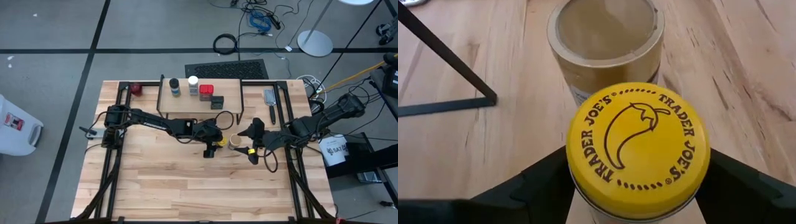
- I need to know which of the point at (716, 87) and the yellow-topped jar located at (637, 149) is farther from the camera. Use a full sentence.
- Of the point at (716, 87) and the yellow-topped jar located at (637, 149), the camera is farther from the point at (716, 87).
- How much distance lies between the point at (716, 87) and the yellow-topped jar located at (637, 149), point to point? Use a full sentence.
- The Euclidean distance from the point at (716, 87) to the yellow-topped jar located at (637, 149) measures 17.8 centimeters.
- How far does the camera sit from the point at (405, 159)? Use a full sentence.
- The point at (405, 159) sits 23.2 centimeters from the camera.
